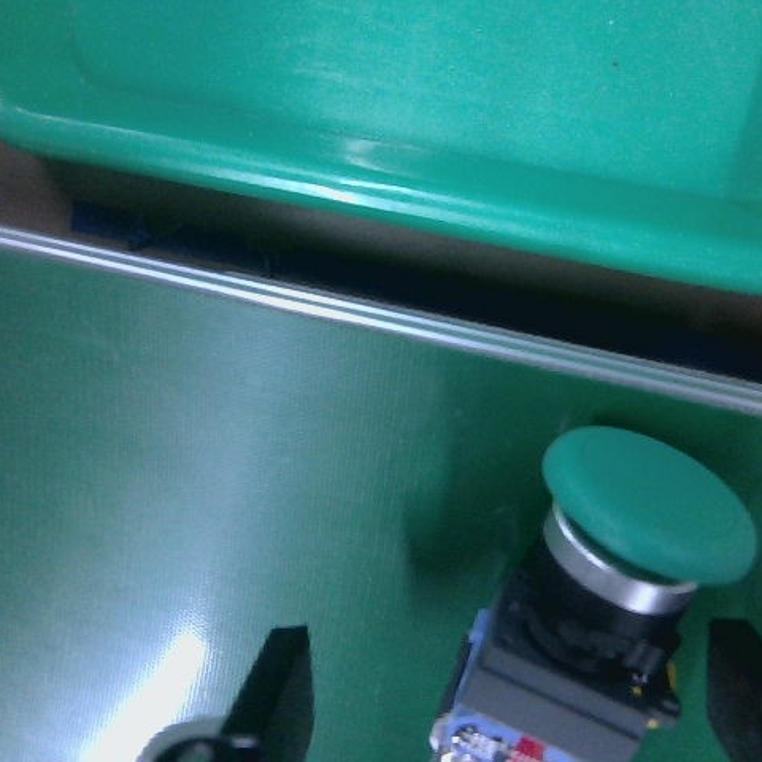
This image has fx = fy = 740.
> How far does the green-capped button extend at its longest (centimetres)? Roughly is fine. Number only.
4
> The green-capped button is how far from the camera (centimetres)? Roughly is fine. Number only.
13
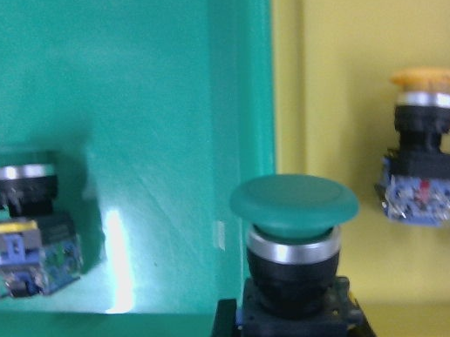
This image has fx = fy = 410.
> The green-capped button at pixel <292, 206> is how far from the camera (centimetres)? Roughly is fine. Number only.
12
